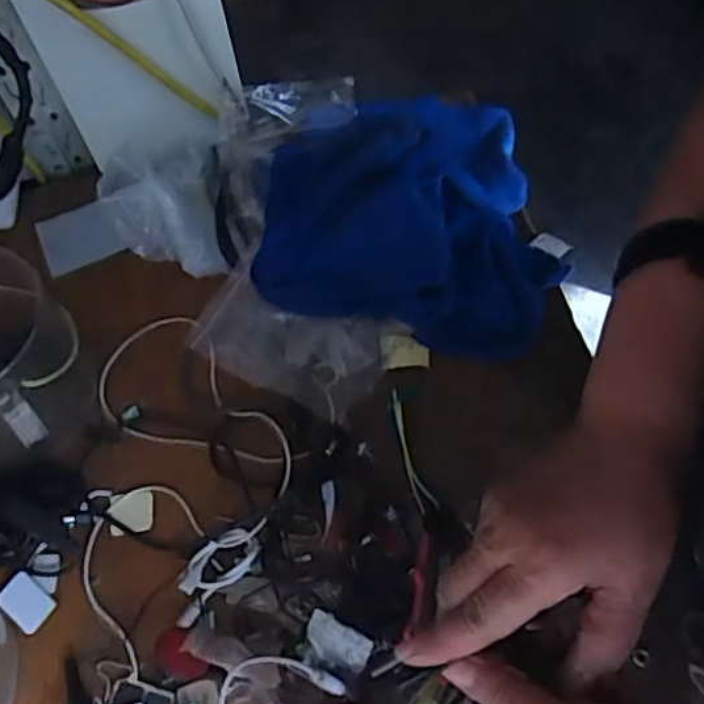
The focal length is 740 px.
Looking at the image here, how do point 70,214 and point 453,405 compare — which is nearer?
point 453,405

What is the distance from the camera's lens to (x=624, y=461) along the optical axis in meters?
0.312

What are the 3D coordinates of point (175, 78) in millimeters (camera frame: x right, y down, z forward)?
(-150, -233, 617)

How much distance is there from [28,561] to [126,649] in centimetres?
9.5

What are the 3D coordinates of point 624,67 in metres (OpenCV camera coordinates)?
(0.648, -0.676, 1.725)

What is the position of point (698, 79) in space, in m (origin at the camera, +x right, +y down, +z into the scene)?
(0.788, -0.621, 1.653)

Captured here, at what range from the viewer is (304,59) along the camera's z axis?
74.43 inches

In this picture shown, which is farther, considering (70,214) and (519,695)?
(70,214)

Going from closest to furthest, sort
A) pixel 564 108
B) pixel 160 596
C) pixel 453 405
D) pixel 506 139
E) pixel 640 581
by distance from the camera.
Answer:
pixel 640 581 < pixel 160 596 < pixel 453 405 < pixel 506 139 < pixel 564 108

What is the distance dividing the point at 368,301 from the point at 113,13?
0.296 m

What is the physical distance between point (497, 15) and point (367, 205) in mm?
1529

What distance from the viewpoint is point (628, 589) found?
30.1 cm

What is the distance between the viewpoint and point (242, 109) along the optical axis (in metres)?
0.634

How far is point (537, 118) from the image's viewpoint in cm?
173.3

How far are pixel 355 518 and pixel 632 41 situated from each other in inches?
63.73

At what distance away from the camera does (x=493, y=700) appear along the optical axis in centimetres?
31.0

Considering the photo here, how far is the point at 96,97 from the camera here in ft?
2.227

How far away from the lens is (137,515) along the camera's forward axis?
53.7cm

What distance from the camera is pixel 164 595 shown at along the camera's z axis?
0.510 metres

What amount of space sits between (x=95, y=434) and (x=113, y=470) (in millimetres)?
37

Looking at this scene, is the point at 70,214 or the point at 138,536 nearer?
the point at 138,536

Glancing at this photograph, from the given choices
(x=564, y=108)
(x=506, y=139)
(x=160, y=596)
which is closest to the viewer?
(x=160, y=596)

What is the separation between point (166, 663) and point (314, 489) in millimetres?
141
